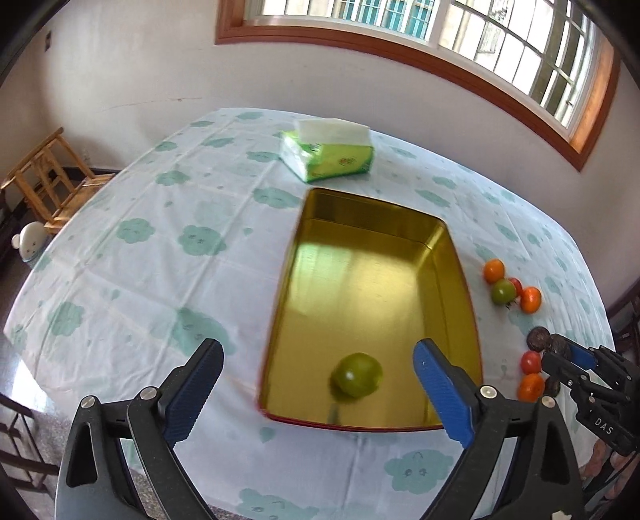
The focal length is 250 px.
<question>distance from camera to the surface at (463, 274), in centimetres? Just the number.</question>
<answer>22.4</answer>
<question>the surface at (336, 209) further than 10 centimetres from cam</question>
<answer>Yep.</answer>
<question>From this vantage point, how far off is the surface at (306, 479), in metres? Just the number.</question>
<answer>0.138</answer>
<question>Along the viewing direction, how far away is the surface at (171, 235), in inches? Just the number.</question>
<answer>10.1</answer>
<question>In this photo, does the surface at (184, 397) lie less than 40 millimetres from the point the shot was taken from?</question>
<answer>Nope.</answer>
